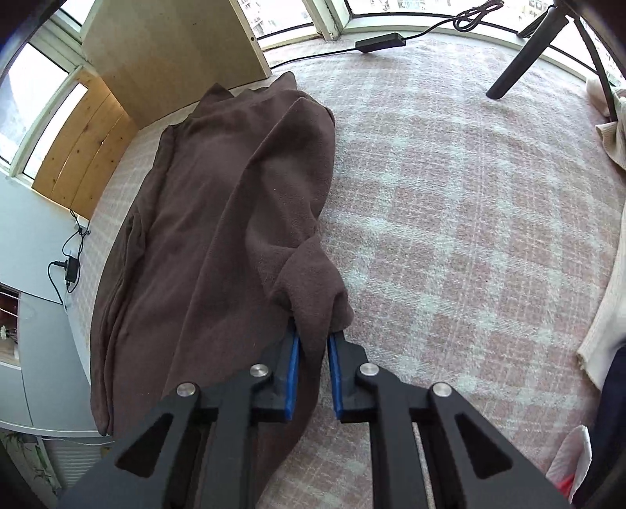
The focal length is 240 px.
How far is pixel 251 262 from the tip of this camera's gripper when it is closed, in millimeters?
60

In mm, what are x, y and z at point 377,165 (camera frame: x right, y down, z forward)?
(46, -69, 158)

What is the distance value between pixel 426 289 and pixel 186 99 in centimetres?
53.1

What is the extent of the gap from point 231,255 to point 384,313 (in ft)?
0.351

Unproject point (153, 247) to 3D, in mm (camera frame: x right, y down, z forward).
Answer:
(-184, -17, 231)

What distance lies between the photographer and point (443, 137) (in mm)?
144

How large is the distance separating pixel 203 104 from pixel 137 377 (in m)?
0.364

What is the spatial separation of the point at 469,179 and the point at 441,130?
0.164 feet

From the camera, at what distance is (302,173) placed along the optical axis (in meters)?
0.155

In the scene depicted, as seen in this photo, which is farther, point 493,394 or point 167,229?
point 167,229

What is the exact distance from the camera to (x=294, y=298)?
0.360 feet

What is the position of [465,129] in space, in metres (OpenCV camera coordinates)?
(0.118, -0.103, 0.138)

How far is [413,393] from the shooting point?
67 mm

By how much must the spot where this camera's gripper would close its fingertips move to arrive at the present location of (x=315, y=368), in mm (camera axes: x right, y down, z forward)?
(-1, 14, -22)

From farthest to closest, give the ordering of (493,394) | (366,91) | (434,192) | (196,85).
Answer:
(196,85) > (366,91) > (434,192) > (493,394)

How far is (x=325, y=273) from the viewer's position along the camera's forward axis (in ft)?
0.378

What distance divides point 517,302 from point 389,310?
0.260 ft

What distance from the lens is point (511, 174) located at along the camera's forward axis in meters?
0.116

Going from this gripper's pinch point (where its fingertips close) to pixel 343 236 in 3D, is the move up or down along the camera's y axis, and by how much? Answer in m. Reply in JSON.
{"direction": "up", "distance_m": 0.053}

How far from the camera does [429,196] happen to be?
0.451 ft

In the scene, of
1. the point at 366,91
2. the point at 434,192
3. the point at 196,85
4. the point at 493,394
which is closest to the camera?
the point at 493,394

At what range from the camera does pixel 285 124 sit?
153mm

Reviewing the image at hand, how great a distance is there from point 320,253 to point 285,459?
13.8 cm

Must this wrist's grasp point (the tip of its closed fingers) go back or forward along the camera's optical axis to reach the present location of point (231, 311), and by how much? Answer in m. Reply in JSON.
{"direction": "forward", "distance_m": 0.027}

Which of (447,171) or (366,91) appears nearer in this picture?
(447,171)

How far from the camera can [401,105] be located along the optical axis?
0.549 ft

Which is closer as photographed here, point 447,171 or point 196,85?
point 447,171
